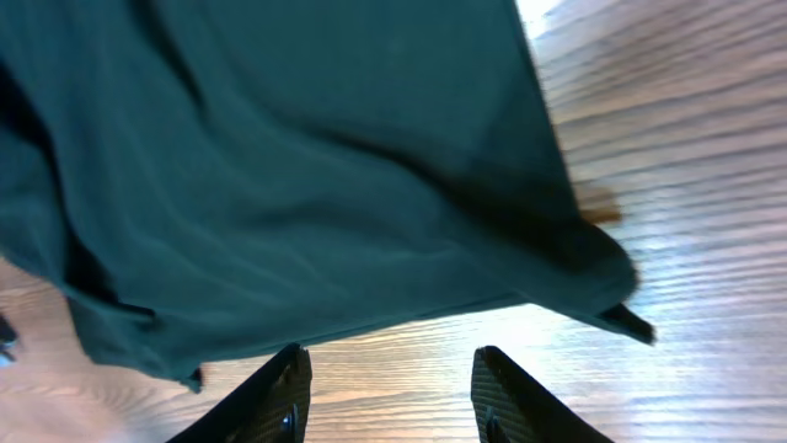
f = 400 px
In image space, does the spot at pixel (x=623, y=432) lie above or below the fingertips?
below
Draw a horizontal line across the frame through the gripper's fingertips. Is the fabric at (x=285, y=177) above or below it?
above
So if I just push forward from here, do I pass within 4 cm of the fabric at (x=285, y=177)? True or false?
false
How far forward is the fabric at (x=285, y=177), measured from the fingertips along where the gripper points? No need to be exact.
approximately 15 cm
